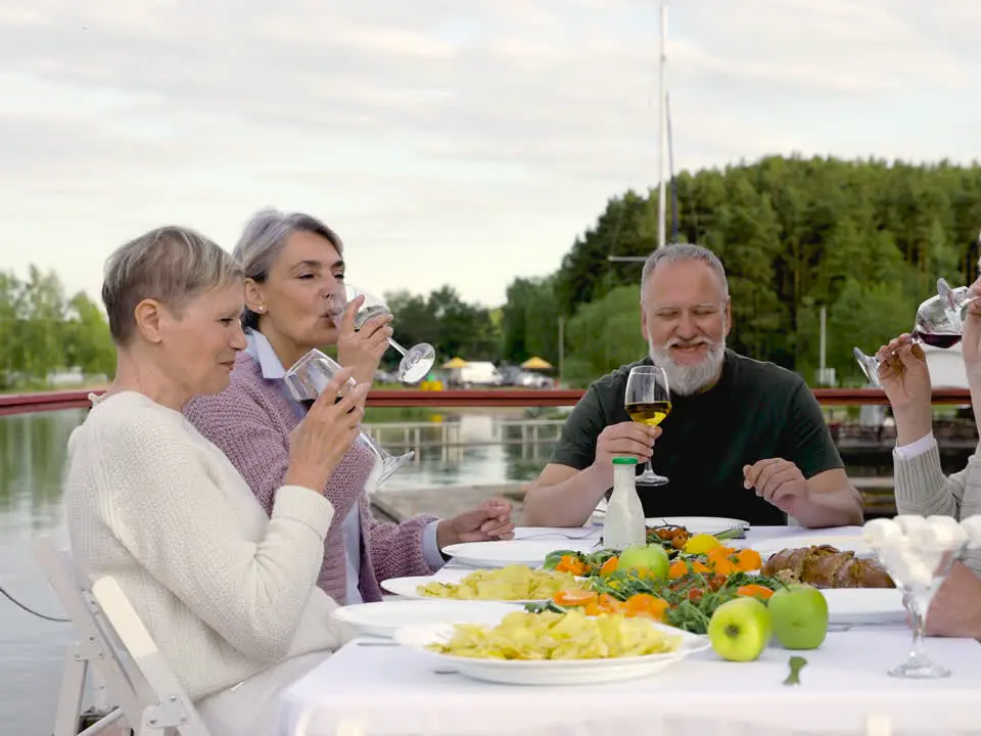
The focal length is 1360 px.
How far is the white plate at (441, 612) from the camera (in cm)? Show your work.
Edge pixels: (345, 624), (521, 605)
True size ≈ 22.9 cm
Apparent size = √((521 - 345)² + (624 - 605)²) = 177 px
Depth = focal length × true size / apparent size = 1360 × 22.9 / 177 = 176.0 cm
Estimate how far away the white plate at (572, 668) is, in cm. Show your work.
Edge pixels: (396, 642), (708, 644)
True size ≈ 32.3 cm
Apparent size = √((708 - 396)² + (644 - 642)²) = 312 px
Depth = focal length × true size / apparent size = 1360 × 32.3 / 312 = 140.8 cm
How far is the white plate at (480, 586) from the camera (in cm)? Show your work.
Edge pixels: (389, 580), (575, 587)
True size ≈ 29.0 cm
Apparent size = √((575 - 389)² + (587 - 580)²) = 186 px
Depth = focal length × true size / apparent size = 1360 × 29.0 / 186 = 212.0 cm
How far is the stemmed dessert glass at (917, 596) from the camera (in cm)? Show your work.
Edge pixels: (921, 544), (911, 678)
True size ≈ 14.0 cm
Apparent size = √((921 - 911)² + (678 - 544)²) = 134 px
Depth = focal length × true size / apparent size = 1360 × 14.0 / 134 = 142.1 cm
